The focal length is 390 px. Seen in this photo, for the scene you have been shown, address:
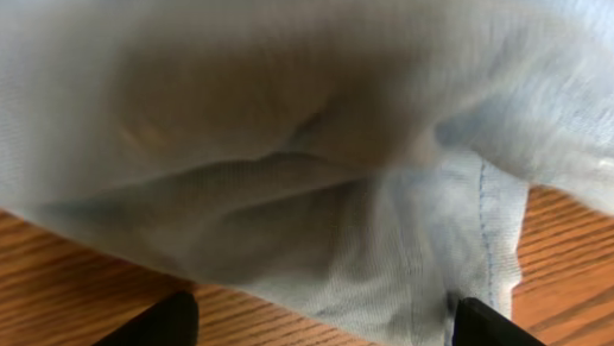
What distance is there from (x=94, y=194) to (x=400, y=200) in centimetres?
6.9

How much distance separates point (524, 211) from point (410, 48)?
2.11 inches

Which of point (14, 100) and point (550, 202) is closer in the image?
point (14, 100)

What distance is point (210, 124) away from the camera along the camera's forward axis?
0.082 metres

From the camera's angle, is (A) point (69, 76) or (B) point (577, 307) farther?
(B) point (577, 307)

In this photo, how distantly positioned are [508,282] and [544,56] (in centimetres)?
6.0

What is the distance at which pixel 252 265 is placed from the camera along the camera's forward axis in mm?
94

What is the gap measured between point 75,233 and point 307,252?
5.3 centimetres

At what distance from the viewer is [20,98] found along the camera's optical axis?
7.9 cm

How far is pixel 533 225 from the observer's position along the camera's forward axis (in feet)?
0.340

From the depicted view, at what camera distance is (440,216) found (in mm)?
94

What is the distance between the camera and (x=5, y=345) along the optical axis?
106 mm

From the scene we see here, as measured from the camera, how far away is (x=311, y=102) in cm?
8.1

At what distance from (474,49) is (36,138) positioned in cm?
9.2

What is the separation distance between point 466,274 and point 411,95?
5.0 cm

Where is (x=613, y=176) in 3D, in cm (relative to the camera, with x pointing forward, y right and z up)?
(9.4, 7.9, -0.1)

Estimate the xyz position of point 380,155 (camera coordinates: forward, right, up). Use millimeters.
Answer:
(85, 16, 4)

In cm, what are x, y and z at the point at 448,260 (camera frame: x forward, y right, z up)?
(9.6, 3.6, -2.2)

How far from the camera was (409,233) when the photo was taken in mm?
92

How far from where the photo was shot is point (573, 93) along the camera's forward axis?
0.282 feet

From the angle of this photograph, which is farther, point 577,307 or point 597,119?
point 577,307
